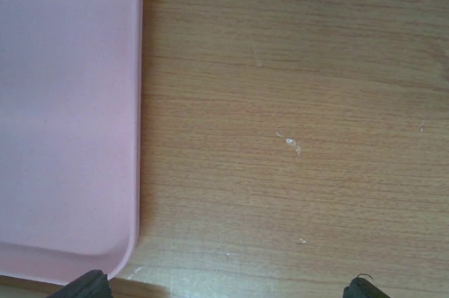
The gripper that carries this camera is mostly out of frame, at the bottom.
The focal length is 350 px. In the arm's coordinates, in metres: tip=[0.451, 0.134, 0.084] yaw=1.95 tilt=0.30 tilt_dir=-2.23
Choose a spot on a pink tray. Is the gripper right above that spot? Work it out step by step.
Pink tray: at (42, 37)
Going straight down, the gripper lands at: (253, 216)
Error right in the image ≈ -0.100 m
Error up in the image ≈ 0.083 m
Image right, in the arm's axes = (cos(yaw), sin(yaw)) = (cos(1.95), sin(1.95)) = (-0.370, 0.929)
Image up, in the arm's axes = (-sin(yaw), cos(yaw)) = (-0.929, -0.370)
Move = error right × image right + error up × image up = -0.100 × (-0.370, 0.929) + 0.083 × (-0.929, -0.370) = (-0.040, -0.124) m
New position = tip + move = (0.451, 0.134) + (-0.040, -0.124) = (0.411, 0.010) m
Distance to move = √((-0.040)² + (-0.124)²) = 0.130 m
Lined up (within 0.02 m)? 0.130 ≥ 0.02, so no
